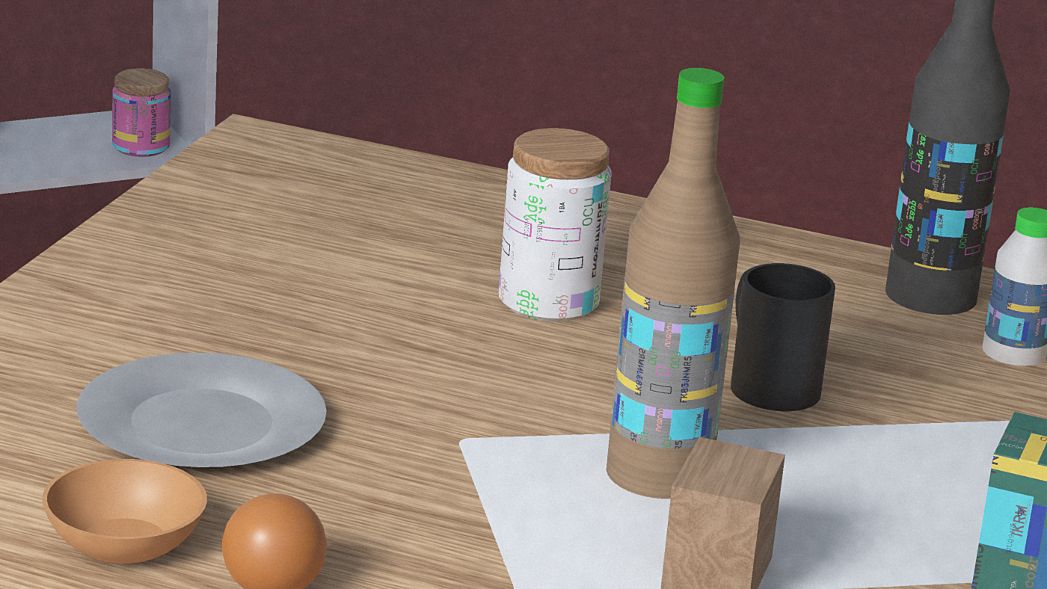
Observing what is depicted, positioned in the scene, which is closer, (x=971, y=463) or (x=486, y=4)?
(x=971, y=463)

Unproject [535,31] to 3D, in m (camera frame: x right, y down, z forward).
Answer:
(0.023, -0.515, 5.257)

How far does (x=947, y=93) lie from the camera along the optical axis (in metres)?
2.12

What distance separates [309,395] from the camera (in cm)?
195.4

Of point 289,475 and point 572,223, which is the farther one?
point 572,223

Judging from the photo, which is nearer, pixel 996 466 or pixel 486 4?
pixel 996 466

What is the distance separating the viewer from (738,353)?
2022mm

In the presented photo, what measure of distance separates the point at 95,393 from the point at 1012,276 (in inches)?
28.06

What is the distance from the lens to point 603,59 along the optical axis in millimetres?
5140

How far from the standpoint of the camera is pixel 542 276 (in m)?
2.11

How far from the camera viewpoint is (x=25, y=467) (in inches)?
72.96

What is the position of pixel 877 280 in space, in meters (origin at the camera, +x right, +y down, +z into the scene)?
(0.296, -0.012, 2.249)

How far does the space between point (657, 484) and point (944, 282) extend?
422 millimetres

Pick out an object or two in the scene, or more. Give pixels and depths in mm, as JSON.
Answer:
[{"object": "jar", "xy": [555, 224], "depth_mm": 2087}, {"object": "bottle", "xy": [675, 304], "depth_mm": 1815}]

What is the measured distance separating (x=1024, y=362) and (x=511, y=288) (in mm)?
409

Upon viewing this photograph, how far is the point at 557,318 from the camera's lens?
2121 mm

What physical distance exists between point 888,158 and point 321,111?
101.0 cm

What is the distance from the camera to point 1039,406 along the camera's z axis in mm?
2054
